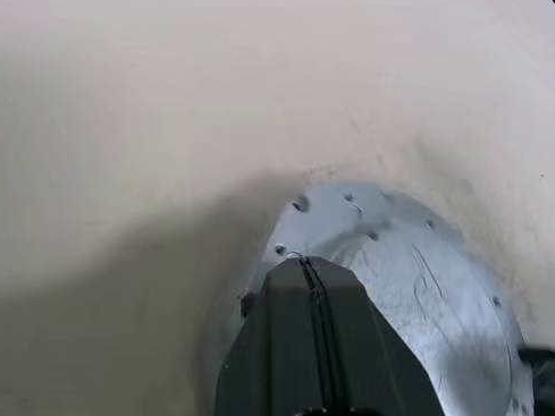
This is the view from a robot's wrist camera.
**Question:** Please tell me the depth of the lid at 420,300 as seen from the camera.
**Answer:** Its depth is about 12.0cm.

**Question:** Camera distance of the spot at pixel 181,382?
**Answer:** Approximately 10.9cm.

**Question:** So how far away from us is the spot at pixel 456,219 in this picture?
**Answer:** Maybe 21.3cm.

